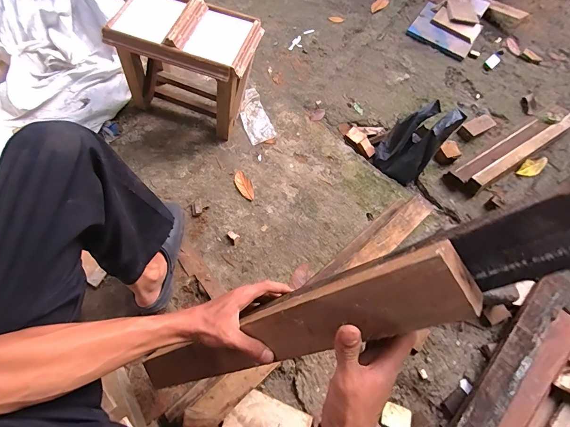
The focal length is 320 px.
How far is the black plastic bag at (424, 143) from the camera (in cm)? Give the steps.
Edge pixels: (458, 108), (397, 181)
True size: about 29.1 cm
Size in the image = sqrt((458 - 397)^2 + (181 - 108)^2) = 95 px
Depth = focal length * true size / size in the image = 320 * 29.1 / 95 = 98.0 cm
